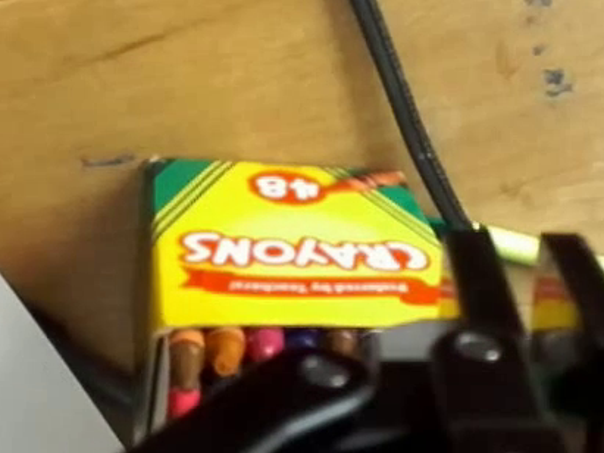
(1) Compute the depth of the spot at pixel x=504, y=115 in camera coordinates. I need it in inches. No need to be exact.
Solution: The spot at pixel x=504, y=115 sits about 12 in away.
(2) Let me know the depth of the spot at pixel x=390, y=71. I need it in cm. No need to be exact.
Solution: The camera is 29 cm from the spot at pixel x=390, y=71.
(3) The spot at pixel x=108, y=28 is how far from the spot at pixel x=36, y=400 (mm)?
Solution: 106 mm
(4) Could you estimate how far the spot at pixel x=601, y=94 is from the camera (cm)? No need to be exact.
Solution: That's 31 cm.
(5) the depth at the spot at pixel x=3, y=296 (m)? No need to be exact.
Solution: Roughly 0.28 m from the viewpoint.
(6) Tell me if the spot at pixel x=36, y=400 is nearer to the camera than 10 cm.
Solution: no
